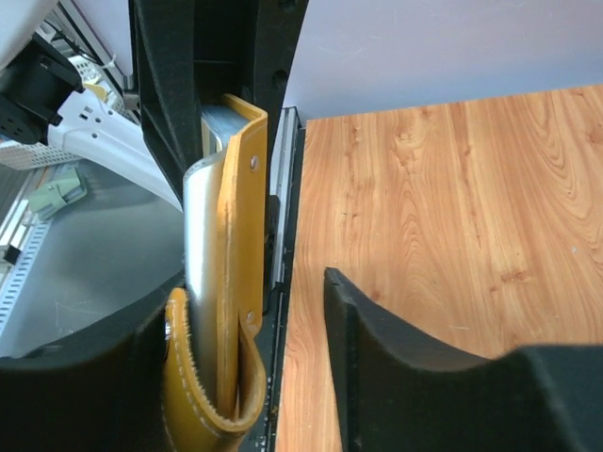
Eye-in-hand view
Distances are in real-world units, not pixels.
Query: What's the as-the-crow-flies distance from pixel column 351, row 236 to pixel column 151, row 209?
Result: I'd say 35.9 cm.
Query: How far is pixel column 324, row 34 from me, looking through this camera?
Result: It's 63.8 cm away.
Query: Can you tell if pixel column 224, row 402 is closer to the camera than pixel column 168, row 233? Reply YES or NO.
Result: YES
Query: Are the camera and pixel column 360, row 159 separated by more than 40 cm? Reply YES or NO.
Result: YES
